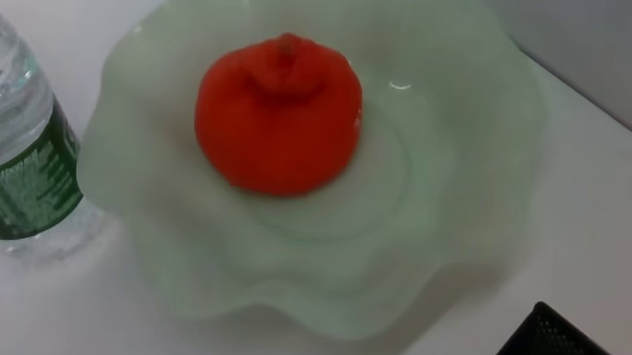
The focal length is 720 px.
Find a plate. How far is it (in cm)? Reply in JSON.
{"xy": [429, 196], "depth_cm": 36.9}
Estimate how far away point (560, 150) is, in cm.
39.4
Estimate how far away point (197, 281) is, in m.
0.306
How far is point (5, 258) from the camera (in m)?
0.349
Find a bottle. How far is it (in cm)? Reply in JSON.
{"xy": [49, 221], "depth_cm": 32.5}
